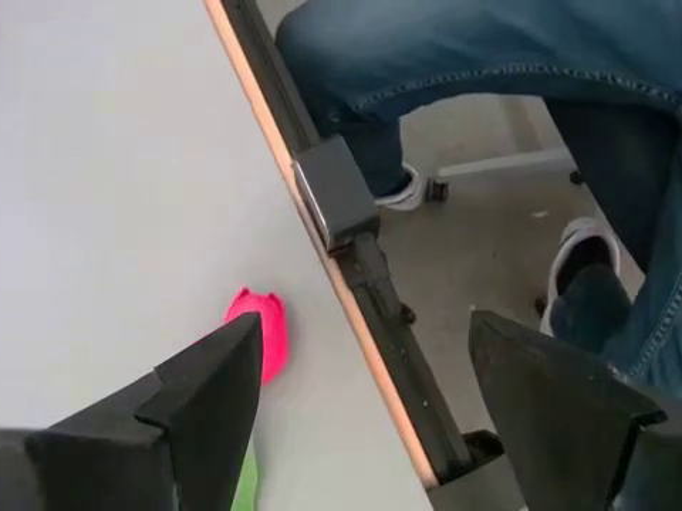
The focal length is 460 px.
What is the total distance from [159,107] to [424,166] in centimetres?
87.9

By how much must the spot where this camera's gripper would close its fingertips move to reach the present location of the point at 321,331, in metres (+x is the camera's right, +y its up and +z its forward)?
(-0.016, -0.020, 0.131)

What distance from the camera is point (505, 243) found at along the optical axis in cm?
102.2

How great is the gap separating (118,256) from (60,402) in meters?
0.084

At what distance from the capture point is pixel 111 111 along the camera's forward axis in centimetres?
27.3

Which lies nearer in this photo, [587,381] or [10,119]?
[587,381]

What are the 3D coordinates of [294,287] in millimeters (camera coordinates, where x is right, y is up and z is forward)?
(-25, -17, 246)

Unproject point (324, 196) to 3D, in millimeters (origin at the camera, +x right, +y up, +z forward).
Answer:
(-7, 26, 201)

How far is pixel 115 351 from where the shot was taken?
24.4 centimetres

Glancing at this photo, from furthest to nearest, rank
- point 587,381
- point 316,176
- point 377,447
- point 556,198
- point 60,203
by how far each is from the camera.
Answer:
point 556,198 → point 60,203 → point 377,447 → point 316,176 → point 587,381

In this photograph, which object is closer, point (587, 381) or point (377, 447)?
point (587, 381)

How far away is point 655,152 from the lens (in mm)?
540

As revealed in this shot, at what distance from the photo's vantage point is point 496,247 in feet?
3.348

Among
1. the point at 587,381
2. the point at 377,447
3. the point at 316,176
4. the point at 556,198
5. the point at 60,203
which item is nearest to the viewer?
the point at 587,381

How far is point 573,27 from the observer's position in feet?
1.512

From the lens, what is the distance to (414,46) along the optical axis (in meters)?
0.480

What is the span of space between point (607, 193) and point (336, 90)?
361 millimetres

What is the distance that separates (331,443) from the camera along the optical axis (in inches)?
9.02

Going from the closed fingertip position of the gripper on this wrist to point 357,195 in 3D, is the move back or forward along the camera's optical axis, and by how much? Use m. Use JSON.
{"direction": "forward", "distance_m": 0.091}

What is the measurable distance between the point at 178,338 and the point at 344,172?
127 mm

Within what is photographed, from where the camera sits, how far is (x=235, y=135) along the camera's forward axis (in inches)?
10.44

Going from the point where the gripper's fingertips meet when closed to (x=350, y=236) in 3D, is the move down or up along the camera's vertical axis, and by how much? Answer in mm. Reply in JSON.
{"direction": "up", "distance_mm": 29}

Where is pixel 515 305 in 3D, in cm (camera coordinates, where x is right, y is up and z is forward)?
(36.9, -10.8, 99.2)

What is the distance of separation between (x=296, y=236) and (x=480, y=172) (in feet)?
2.811

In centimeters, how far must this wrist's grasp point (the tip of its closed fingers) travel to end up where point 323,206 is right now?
10.1

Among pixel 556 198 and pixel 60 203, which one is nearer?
pixel 60 203

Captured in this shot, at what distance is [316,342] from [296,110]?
0.134 meters
